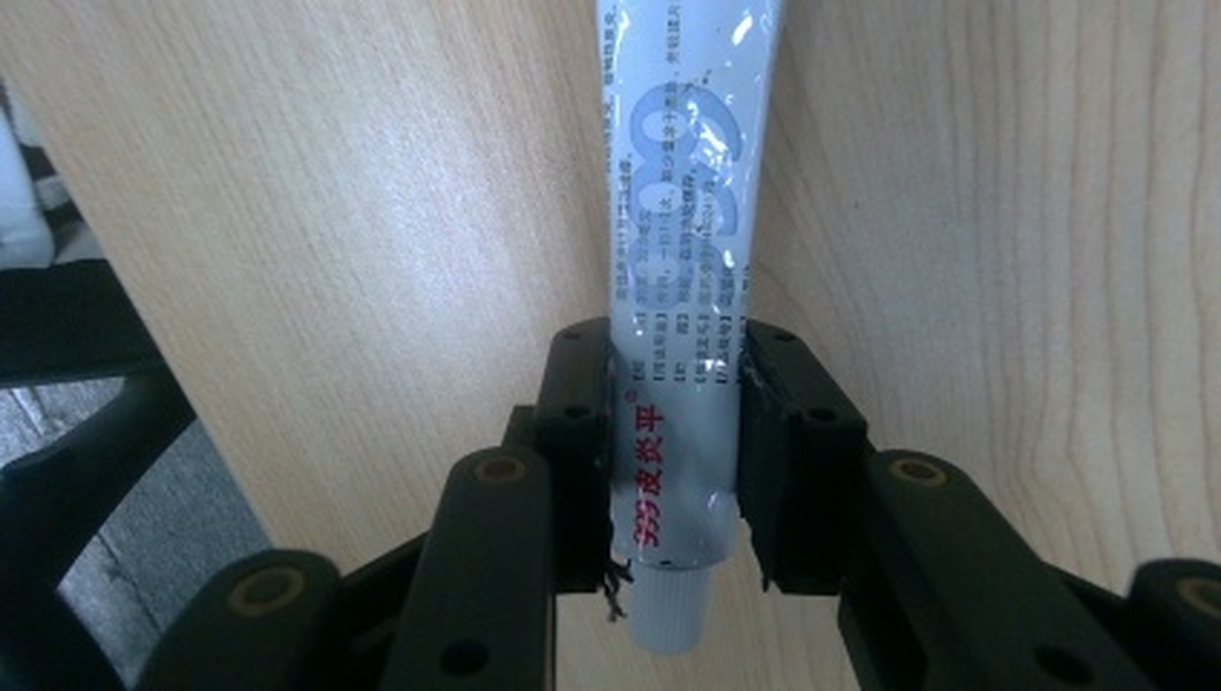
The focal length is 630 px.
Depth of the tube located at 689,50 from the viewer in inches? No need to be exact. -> 3 inches
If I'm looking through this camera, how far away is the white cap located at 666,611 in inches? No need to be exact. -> 4 inches
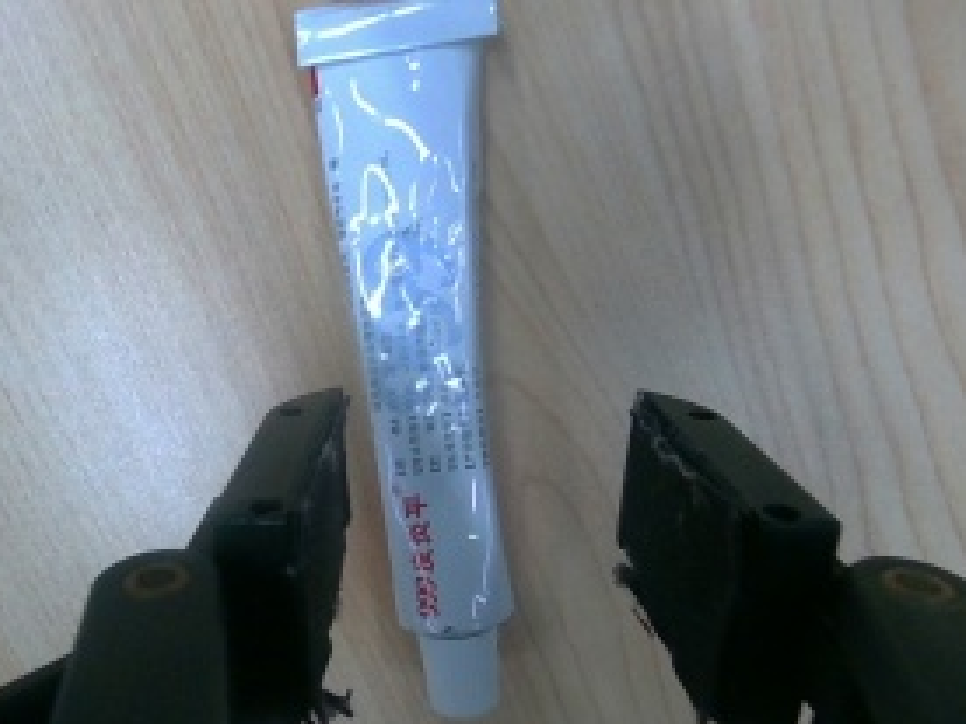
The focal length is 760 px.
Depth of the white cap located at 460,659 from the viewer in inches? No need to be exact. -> 5 inches
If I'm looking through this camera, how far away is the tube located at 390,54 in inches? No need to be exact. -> 5 inches
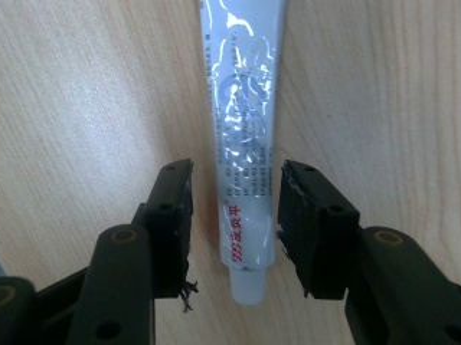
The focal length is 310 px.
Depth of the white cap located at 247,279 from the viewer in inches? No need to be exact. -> 5 inches
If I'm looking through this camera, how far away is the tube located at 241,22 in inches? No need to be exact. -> 4 inches
